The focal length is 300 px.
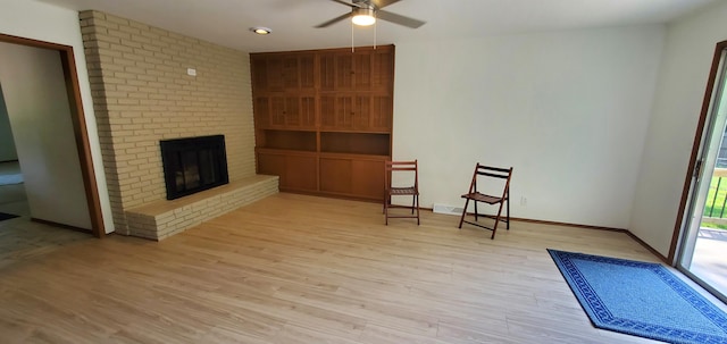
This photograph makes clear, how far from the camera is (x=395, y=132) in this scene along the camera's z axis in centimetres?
433

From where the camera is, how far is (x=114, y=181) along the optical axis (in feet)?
10.5

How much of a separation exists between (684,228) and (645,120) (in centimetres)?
126

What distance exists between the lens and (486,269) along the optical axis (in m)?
2.68

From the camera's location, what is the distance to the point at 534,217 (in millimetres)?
3854

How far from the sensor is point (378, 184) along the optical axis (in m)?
4.61

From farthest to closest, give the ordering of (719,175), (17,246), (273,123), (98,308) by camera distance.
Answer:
(273,123)
(17,246)
(719,175)
(98,308)

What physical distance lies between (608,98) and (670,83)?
49 centimetres

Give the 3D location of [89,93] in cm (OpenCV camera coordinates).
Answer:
(-275, -79, 303)

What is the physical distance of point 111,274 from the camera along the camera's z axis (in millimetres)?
2537

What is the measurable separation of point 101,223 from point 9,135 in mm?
8280

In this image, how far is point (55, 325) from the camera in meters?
1.93

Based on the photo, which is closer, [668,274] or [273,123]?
[668,274]

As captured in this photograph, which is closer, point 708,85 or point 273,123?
point 708,85

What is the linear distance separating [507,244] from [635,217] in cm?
157

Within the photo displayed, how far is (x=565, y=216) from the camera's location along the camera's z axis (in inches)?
147

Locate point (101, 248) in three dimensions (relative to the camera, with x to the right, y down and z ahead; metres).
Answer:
(-2.61, 0.76, 3.01)

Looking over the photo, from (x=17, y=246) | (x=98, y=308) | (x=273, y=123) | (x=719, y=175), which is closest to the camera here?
(x=98, y=308)

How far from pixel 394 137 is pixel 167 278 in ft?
10.2

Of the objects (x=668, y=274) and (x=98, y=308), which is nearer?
(x=98, y=308)

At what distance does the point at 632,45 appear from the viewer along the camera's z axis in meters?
3.22

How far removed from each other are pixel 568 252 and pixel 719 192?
129 centimetres

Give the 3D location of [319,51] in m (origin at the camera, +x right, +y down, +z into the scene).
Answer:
(-0.66, -1.81, 4.54)
